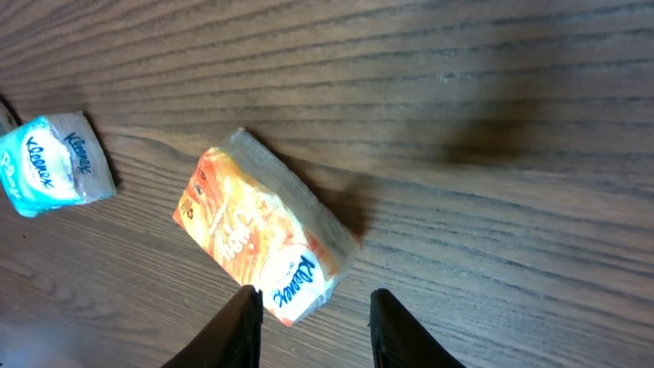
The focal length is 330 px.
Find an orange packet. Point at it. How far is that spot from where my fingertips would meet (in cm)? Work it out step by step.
Where the fingertips would meet: at (323, 304), depth ≈ 9.5 cm
Orange packet: at (250, 213), depth ≈ 12.7 cm
Ahead = object depth − fingertip depth = 12.7 − 9.5 = 3.2 cm
Right of the fingertips ≈ -2.8 cm
Down from the fingertips ≈ -2.3 cm
Distance = √(ahead² + right² + down²) = √(3.2² + (-2.8)² + (-2.3)²) = 4.8 cm
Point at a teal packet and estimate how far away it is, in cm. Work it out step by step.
Pixel: (55, 174)
Opposite edges: (38, 117), (64, 206)
Span in pixels = √((64 − 38)² + (206 − 117)²) = 93 px
True span ≈ 5.0 cm
Distance from the camera = focal length × true span / span in pixels = 330 × 5.0 / 93 = 17.7 cm
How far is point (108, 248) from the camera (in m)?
0.242
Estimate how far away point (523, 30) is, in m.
0.093
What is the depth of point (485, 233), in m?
0.119
